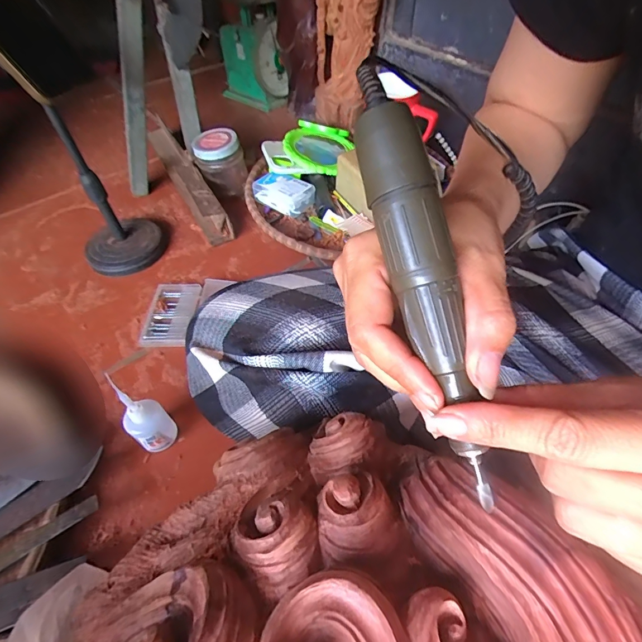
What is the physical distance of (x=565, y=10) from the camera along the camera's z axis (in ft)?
0.72

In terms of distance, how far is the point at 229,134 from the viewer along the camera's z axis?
60.4cm

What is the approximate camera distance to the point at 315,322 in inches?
11.21

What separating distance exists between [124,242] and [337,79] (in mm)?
448

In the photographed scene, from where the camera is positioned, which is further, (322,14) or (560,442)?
(322,14)

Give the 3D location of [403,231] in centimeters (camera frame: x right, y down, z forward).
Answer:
(3.3, -3.5, 15.4)

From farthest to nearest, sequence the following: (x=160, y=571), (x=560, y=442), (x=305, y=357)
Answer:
1. (x=305, y=357)
2. (x=160, y=571)
3. (x=560, y=442)

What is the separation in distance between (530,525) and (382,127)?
0.559 feet

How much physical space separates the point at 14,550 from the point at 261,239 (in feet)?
1.46

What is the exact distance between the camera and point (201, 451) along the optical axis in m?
0.39

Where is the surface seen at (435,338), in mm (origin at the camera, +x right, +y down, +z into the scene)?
(45, 7, 155)

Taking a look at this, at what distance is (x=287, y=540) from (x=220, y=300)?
196 millimetres

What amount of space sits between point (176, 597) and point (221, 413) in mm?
155

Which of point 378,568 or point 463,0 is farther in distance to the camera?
point 463,0

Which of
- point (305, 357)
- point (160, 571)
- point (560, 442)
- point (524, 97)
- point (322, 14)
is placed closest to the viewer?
point (560, 442)

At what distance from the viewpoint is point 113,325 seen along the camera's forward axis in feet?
1.61

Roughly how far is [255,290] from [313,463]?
151 mm

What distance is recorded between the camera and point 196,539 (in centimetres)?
18.3

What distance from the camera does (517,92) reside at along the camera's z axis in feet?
0.96

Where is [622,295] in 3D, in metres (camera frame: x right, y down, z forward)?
(0.235, -0.020, 0.305)

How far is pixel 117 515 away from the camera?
0.36m

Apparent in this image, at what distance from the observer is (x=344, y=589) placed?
0.14 meters

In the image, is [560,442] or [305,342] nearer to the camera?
[560,442]
